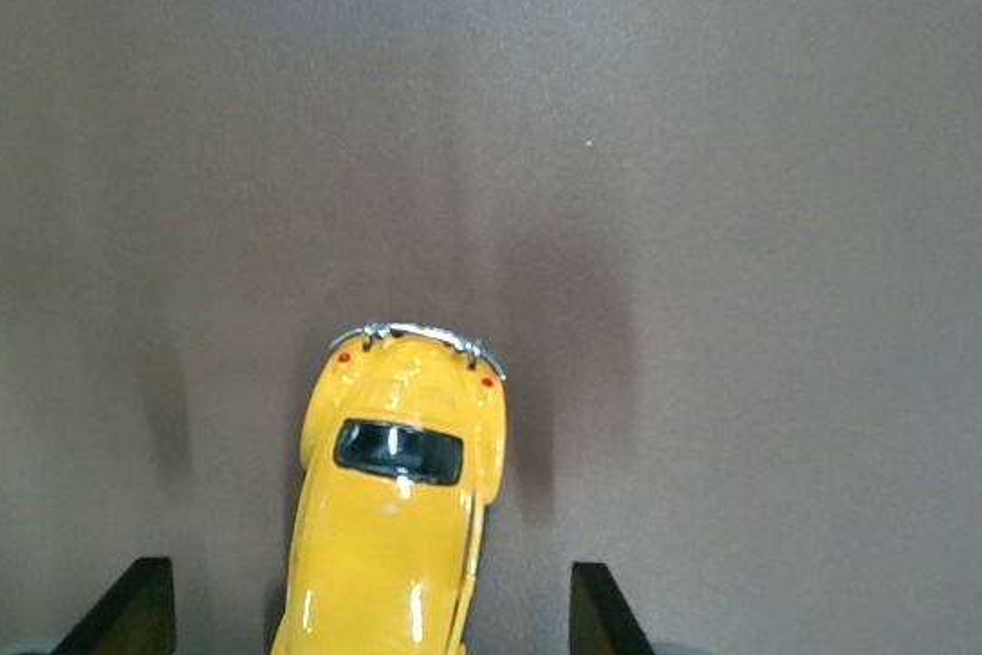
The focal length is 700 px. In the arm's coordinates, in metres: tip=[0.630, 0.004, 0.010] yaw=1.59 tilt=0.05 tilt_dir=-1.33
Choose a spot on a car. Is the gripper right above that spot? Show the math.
Car: pixel (385, 567)
Spot straight below the gripper: (379, 579)
Gap right in the picture ≈ 0.003 m
Gap up in the picture ≈ 0.012 m
Picture right, in the arm's axes = (cos(yaw), sin(yaw)) = (cos(1.59), sin(1.59)) = (-0.019, 1.000)
Picture up, in the arm's axes = (-sin(yaw), cos(yaw)) = (-1.000, -0.019)
Move = gap right · picture right + gap up · picture up = 0.003 · (-0.019, 1.000) + 0.012 · (-1.000, -0.019) = (-0.012, 0.003) m
Goal = tip + move = (0.630, 0.004) + (-0.012, 0.003) = (0.618, 0.007) m
Length of the move = √((-0.012)² + 0.003²) = 0.012 m
Lined up (within 0.02 m)? 0.012 < 0.02, so yes
